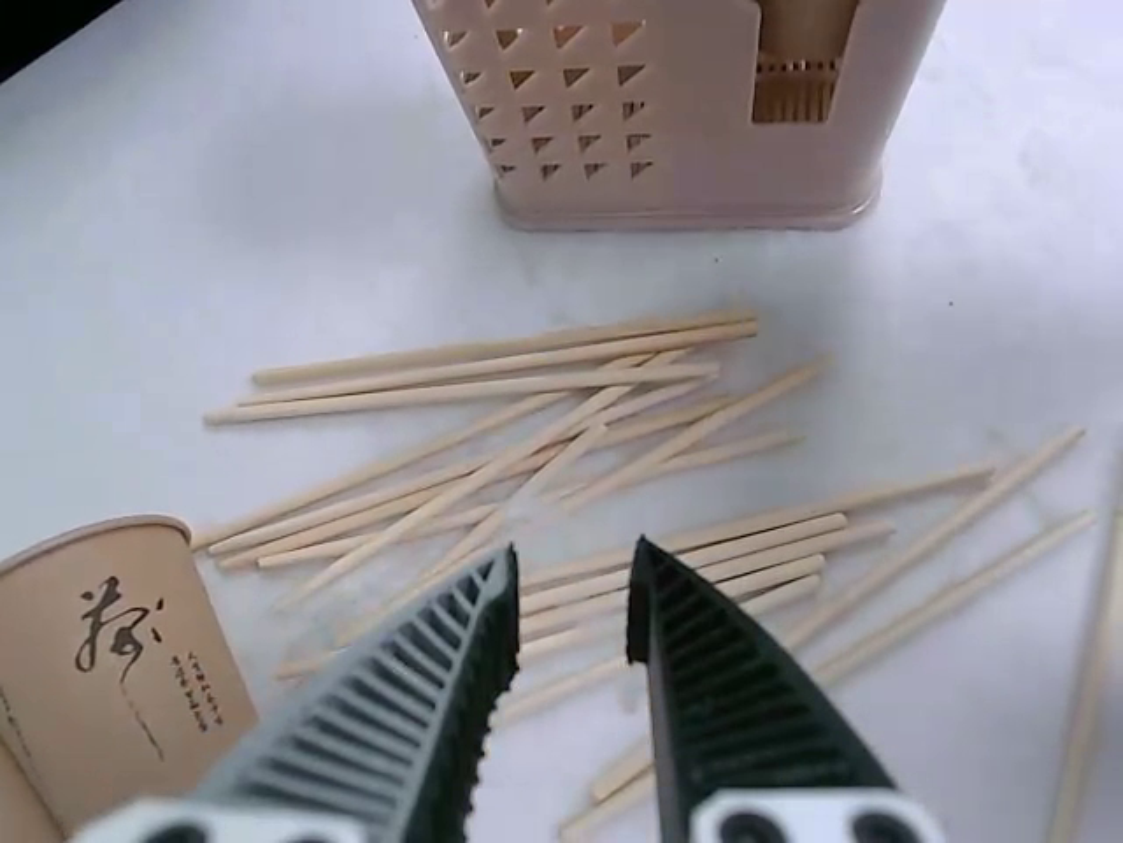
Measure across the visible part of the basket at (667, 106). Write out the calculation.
Actual span ≈ 13.2 cm
Edge pixels: (465, 115), (897, 115)
Span in the image = 897 - 465 = 432 px
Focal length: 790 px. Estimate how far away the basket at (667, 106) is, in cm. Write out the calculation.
Depth = focal length · actual span / span in the image = 790 · 13.2 / 432 = 24.1 cm
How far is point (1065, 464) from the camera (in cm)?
25.7
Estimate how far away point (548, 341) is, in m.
0.295
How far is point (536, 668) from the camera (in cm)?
26.4
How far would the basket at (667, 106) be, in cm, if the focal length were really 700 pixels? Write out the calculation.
Depth = focal length · actual span / span in the image = 700 · 13.2 / 432 = 21.4 cm
